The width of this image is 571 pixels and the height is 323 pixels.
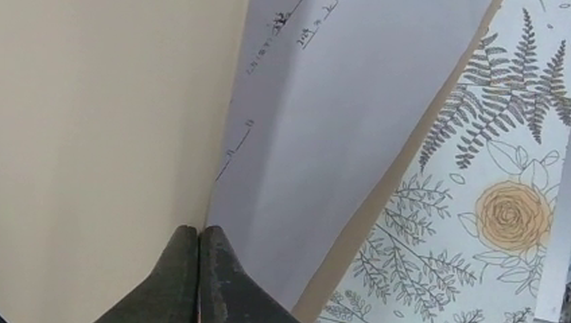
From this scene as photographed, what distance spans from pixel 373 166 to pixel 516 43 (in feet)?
0.36

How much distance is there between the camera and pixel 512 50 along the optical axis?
358mm

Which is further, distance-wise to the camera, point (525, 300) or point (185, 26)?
point (525, 300)

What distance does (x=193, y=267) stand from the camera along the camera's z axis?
111 mm

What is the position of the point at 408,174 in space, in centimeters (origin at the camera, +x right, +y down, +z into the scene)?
(6.9, 0.8, 35.0)

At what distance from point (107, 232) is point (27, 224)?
5.1 cm

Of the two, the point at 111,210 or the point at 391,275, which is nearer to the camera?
the point at 111,210

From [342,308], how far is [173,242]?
9.15 inches

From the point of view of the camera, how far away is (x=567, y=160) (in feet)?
1.17

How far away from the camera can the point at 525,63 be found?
35.8cm

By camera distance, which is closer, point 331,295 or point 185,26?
point 185,26

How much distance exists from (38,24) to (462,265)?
0.854ft

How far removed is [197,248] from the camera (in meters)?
0.12

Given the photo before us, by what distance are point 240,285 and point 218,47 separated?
0.246 ft

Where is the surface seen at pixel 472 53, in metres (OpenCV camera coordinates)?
(0.107, -0.063, 0.358)

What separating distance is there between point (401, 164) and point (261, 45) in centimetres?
10.9

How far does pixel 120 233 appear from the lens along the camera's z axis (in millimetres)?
171

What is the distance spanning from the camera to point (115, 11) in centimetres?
17.8

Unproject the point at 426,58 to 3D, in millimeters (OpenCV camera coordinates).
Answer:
(81, -60, 357)

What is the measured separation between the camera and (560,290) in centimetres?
36.4

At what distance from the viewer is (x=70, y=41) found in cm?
19.2

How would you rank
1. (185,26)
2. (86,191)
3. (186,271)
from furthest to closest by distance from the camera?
(86,191), (185,26), (186,271)

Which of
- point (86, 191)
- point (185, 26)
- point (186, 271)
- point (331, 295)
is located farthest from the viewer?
point (331, 295)
